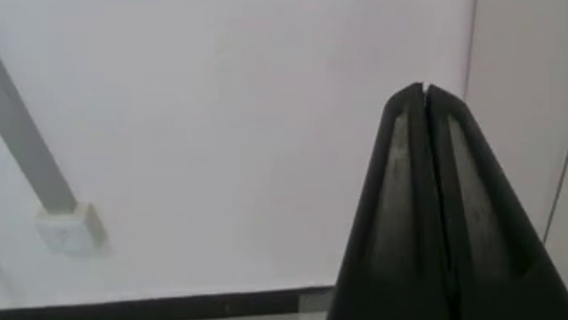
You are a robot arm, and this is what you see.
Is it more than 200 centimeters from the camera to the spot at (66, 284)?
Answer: No.
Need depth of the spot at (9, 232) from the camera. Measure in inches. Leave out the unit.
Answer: 29.1
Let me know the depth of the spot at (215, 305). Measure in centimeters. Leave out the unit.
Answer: 82.1
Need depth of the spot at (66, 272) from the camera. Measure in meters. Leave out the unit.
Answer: 0.790
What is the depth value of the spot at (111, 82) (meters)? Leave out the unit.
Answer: 0.585
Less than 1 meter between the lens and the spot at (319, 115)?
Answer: Yes.
